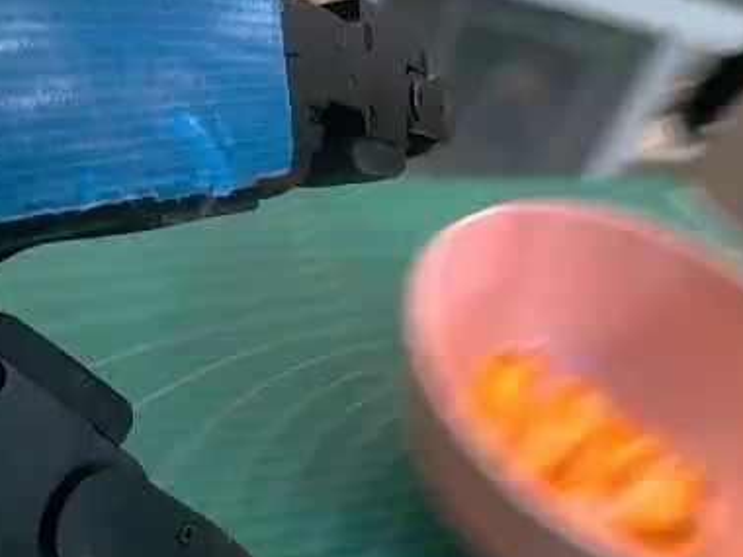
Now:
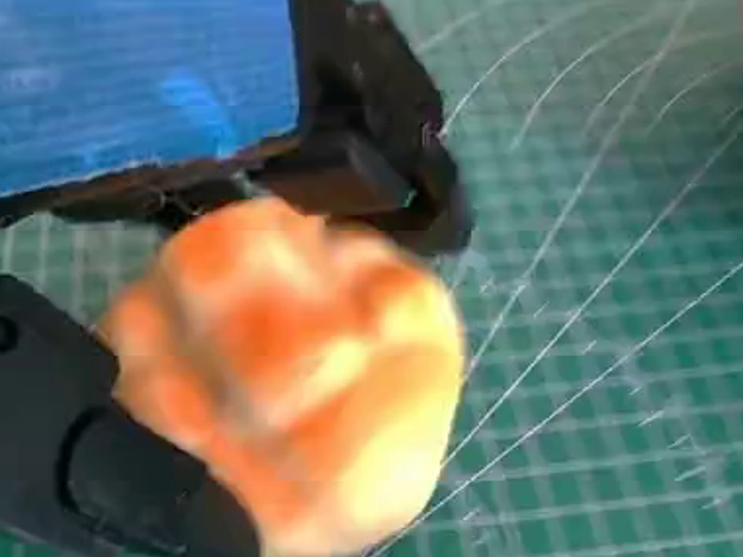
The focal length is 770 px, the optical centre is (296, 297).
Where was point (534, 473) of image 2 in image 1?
out of view
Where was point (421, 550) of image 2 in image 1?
out of view
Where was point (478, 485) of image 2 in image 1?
out of view
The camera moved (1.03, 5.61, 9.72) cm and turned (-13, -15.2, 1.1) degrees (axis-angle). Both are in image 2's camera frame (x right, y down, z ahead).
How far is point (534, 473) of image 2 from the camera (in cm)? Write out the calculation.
Same point in image 1: out of view, so can't triangulate
Depth by eye ~ 16.6 cm
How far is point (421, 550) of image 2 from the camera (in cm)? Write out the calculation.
Same point in image 1: out of view, so can't triangulate
Depth by eye ~ 15.7 cm
